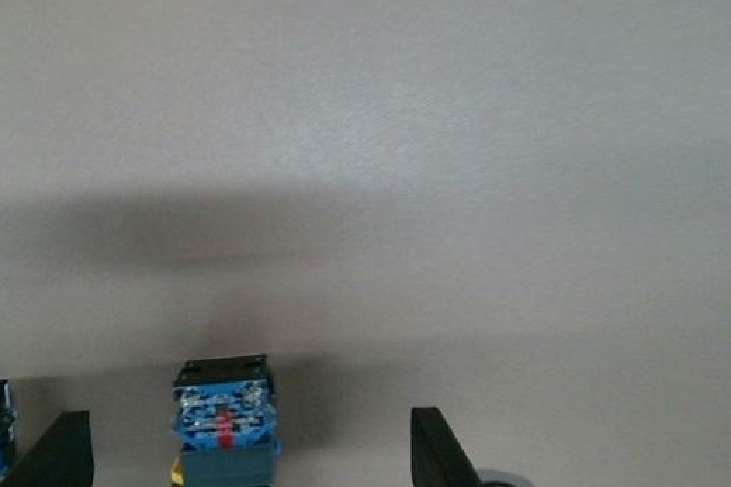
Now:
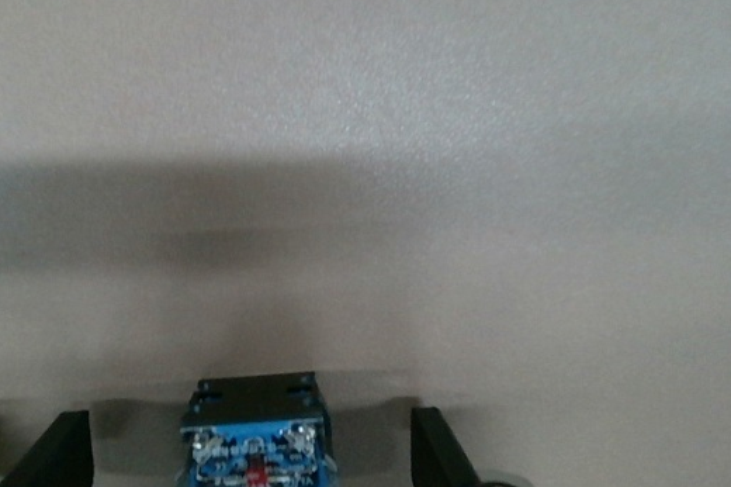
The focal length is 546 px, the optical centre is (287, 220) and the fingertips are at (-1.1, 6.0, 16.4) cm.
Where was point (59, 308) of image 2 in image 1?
[89, 312]
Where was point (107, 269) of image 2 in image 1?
[122, 285]
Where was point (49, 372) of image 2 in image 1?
[83, 355]
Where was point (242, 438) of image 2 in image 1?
[213, 394]
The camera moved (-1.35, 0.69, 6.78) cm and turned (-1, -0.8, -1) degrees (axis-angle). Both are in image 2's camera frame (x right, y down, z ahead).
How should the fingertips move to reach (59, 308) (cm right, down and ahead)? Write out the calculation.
In image 1: (89, 312)
Lens distortion: small
Corrected for the turn = (89, 312) rotated by (1, 0.8, 1) degrees = (97, 298)
Parallax in x = 97 - 59 = 38 px
Pixels from centre = 97 - 287 = -190 px
Depth = (focal length × move right - pixels from centre × move ahead) / parallax = (546 × (-1.35) - (-190) × 6.78) / 38 = (-737.1 - (-1288.2)) / 38 = 551.1 / 38 = 14.5 cm
Right of the camera = (x - centre x) × depth / focal length = (59 - 287) × 14.5 / 546 = -6.1 cm
Down from the camera = (y - centre y) × depth / focal length = (308 - 220) × 14.5 / 546 = 2.3 cm
Offset = (right, down, depth) - fingertips = (-6.1, 2.3, 14.5) - (-1.1, 6.0, 16.4) = (-5.0, -3.7, -1.9) cm
Between the fingers? no
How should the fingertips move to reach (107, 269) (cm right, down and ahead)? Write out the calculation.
In image 1: (122, 285)
Lens distortion: small
Corrected for the turn = (122, 285) rotated by (1, 0.8, 1) degrees = (130, 272)
Parallax in x = 130 - 107 = 23 px
Pixels from centre = 130 - 287 = -157 px
Depth = (focal length × move right - pixels from centre × move ahead) / parallax = (546 × (-1.35) - (-157) × 6.78) / 23 = (-737.1 - (-1064.46)) / 23 = 327.36 / 23 = 14.2 cm
Right of the camera = (x - centre x) × depth / focal length = (107 - 287) × 14.2 / 546 = -4.7 cm
Down from the camera = (y - centre y) × depth / focal length = (269 - 220) × 14.2 / 546 = 1.3 cm
Offset = (right, down, depth) - fingertips = (-4.7, 1.3, 14.2) - (-1.1, 6.0, 16.4) = (-3.6, -4.7, -2.2) cm
Between the fingers? no
